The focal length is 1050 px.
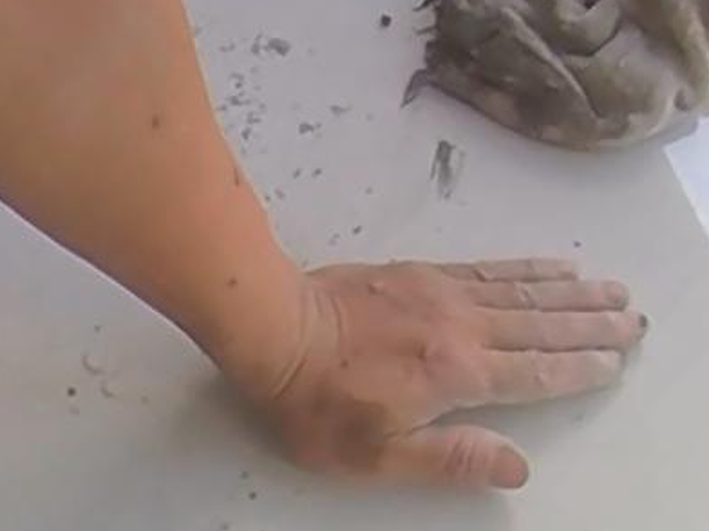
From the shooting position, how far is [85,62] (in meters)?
0.294

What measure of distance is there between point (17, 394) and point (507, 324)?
0.228m

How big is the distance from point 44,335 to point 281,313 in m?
0.144

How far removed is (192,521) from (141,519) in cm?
2.2

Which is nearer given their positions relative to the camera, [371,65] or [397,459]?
[397,459]

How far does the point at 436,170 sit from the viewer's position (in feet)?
1.749

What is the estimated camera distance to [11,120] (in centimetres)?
29.8

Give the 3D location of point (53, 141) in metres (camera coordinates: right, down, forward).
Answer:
(-0.089, -0.037, 0.310)

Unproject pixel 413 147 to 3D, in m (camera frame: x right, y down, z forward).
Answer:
(0.031, -0.062, 0.543)

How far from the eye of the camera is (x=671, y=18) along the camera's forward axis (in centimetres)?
51.8

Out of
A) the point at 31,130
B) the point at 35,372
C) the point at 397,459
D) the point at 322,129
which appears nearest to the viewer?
the point at 31,130

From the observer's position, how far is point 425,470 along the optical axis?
1.446 feet

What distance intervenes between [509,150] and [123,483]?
0.817ft

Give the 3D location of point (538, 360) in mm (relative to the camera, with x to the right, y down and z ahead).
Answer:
(80, 41, 453)

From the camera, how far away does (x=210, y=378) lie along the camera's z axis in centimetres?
48.2

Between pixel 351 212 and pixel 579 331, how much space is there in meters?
0.128

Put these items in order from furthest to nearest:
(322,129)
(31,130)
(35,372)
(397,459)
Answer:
(322,129) > (35,372) > (397,459) > (31,130)

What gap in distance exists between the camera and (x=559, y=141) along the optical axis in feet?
1.743

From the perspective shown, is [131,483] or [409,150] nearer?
[131,483]

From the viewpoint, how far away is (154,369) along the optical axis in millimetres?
489

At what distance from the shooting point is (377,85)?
0.568 metres

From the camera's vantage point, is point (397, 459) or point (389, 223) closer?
point (397, 459)

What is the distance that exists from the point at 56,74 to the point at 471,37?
30.0 centimetres
